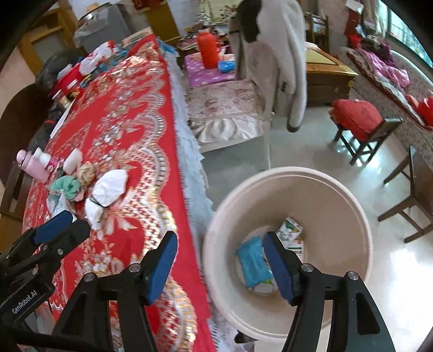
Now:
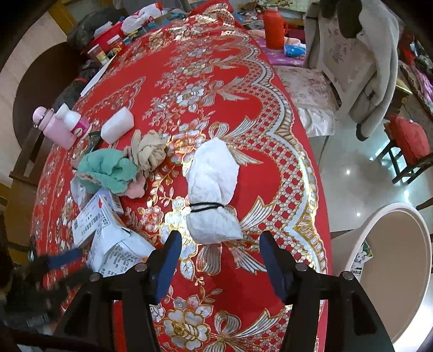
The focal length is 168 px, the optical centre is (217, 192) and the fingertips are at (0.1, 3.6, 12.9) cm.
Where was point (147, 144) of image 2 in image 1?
[81, 169]
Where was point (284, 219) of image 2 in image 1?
[141, 196]
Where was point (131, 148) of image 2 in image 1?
[77, 173]
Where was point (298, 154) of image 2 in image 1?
[155, 156]
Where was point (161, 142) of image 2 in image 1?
[88, 167]
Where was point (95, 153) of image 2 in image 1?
[59, 179]
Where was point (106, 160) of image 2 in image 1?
[65, 182]
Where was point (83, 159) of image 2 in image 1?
[53, 184]
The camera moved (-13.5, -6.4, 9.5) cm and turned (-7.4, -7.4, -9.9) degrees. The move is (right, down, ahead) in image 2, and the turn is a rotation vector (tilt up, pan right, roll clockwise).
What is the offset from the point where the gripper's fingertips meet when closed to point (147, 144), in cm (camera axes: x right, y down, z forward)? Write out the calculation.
Same point in image 1: (81, 169)
Lens distortion: too large to triangulate
Depth ≈ 15.8 cm
Right of the camera ≈ -7.3 cm
Down from the camera ≈ -4.9 cm
Offset = (right, down, depth) − fingertips = (-7.3, -4.9, 15.8) − (0.1, 3.6, 12.9) = (-7.4, -8.5, 2.9) cm
If I closed now, would that point be between the fingertips? no
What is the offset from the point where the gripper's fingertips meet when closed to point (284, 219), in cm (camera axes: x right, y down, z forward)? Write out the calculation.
Same point in image 1: (141, 196)
Lens distortion: too large to triangulate
Depth ≈ 13.7 cm
Right of the camera ≈ 5.8 cm
Down from the camera ≈ 2.4 cm
Offset = (right, down, depth) − fingertips = (5.8, 2.4, 13.7) − (0.1, 3.6, 12.9) = (5.7, -1.2, 0.8) cm
If I closed now, would that point be between the fingertips? no
